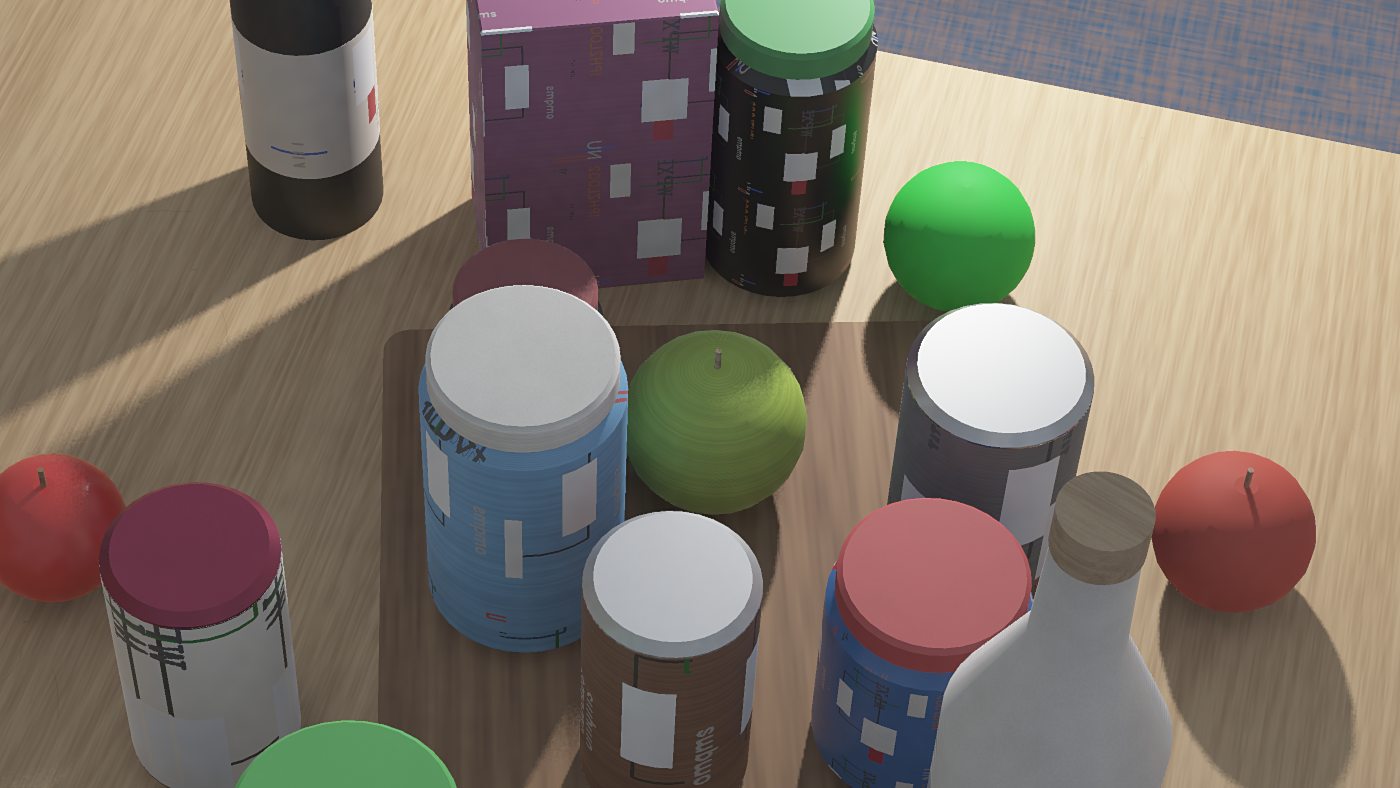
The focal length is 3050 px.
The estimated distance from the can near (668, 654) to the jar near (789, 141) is 28 cm.
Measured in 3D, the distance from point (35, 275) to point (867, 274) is 37 cm.
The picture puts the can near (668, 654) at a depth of 109 cm.
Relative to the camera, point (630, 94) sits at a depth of 127 cm.
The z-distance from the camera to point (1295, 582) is 123 cm.
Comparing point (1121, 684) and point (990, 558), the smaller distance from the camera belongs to point (1121, 684).
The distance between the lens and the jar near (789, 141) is 128 cm.
